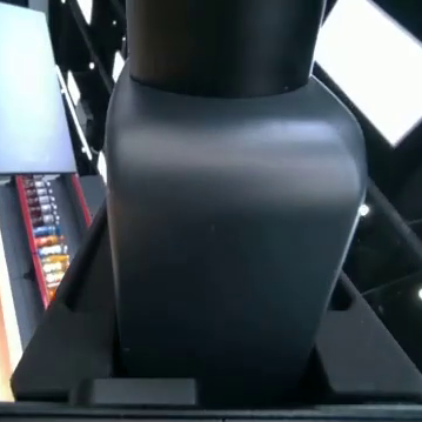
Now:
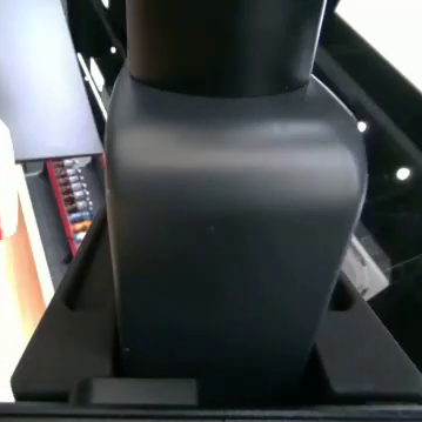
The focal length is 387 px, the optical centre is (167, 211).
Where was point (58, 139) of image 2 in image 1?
[32, 154]
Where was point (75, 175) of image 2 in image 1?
[44, 188]
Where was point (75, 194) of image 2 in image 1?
[42, 207]
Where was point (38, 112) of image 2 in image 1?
[12, 125]
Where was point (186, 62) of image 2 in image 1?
on the gripper
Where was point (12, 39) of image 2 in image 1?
out of view
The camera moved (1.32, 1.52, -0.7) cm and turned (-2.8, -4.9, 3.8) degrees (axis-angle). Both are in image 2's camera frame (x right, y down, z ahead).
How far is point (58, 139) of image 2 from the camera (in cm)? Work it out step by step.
In image 1: (32, 154)
Lens distortion: small
Corrected for the turn = (32, 154) rotated by (2.8, 4.9, -3.8) degrees = (63, 144)
Disparity in x = 63 - 58 = 5 px, too small to triangulate
Depth by eye ≈ 92.7 cm
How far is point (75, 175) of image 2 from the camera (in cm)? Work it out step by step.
In image 1: (44, 188)
Lens distortion: small
Corrected for the turn = (44, 188) rotated by (2.8, 4.9, -3.8) degrees = (77, 177)
Disparity in x = 77 - 75 = 2 px, too small to triangulate
Depth by eye ≈ 292.6 cm
